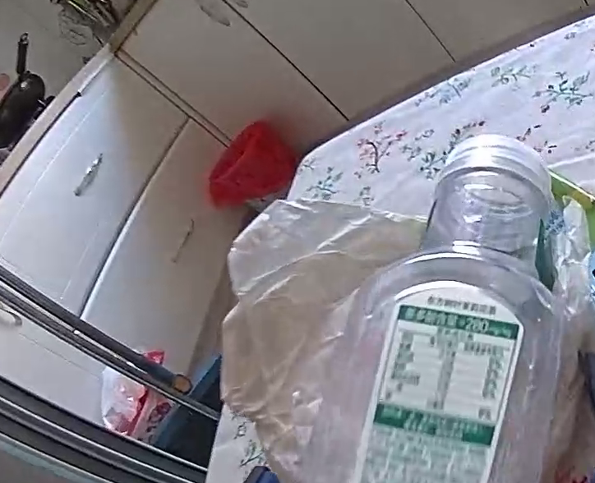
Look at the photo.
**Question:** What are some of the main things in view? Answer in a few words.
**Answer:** bottle, crumpled bag, patterned tablecloth, cabinets, pan

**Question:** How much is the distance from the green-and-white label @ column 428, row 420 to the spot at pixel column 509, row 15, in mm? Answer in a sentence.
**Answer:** It comes to 1202 millimeters.

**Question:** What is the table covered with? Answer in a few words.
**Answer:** a white floral cloth

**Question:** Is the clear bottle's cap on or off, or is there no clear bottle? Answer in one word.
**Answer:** on

